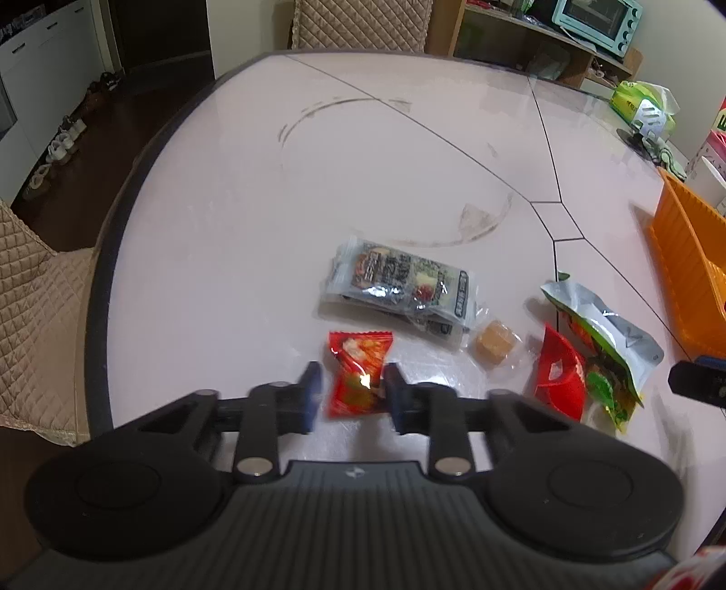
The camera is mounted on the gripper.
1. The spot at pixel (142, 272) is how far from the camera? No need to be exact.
199 mm
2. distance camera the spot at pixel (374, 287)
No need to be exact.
182 mm
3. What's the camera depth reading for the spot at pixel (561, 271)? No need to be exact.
234 mm
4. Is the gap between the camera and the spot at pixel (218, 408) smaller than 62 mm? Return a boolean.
False
